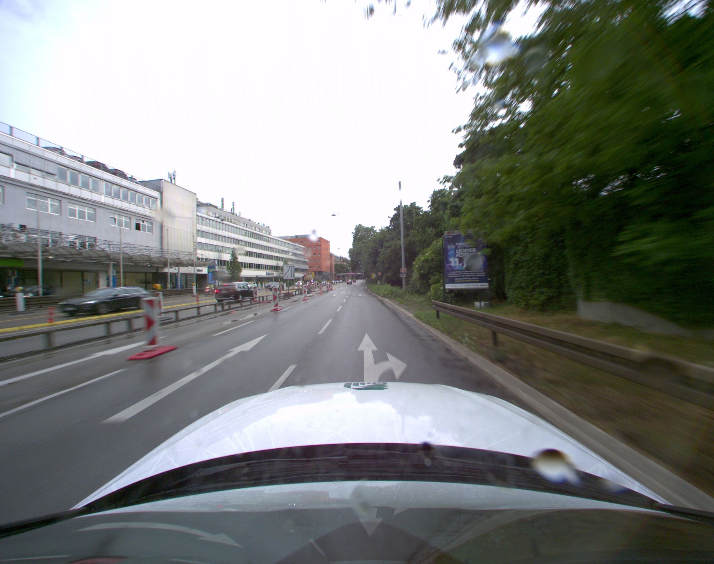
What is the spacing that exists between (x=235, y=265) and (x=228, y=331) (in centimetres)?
6528

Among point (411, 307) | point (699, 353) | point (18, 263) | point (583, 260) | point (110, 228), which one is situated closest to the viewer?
point (699, 353)

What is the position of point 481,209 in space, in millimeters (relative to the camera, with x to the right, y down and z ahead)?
(3067, -1776, 6826)

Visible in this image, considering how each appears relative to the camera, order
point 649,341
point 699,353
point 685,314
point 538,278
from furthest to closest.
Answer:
point 538,278, point 685,314, point 649,341, point 699,353

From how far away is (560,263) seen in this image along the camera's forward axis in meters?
9.02

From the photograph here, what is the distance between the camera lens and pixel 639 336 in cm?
462

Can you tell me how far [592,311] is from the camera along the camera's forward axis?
6.57 m

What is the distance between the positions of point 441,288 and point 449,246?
3.19m

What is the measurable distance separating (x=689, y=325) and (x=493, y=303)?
368 inches

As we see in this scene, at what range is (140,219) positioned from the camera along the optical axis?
137 feet

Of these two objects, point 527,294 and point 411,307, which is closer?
point 527,294

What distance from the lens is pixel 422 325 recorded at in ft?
29.4

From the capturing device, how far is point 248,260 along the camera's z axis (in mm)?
78985

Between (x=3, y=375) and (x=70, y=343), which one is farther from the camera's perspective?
(x=70, y=343)

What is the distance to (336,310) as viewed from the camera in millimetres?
13957

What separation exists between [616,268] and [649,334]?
1543mm

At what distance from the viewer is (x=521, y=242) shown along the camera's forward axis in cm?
1035

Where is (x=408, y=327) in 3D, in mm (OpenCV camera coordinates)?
(1543, 1519, 8838)

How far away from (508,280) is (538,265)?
168cm

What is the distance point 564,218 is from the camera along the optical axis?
627 cm

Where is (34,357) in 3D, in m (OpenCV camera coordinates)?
(-7.50, 1.74, 6.13)

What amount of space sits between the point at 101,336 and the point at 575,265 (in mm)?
14151

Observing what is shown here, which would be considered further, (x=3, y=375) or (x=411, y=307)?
(x=411, y=307)
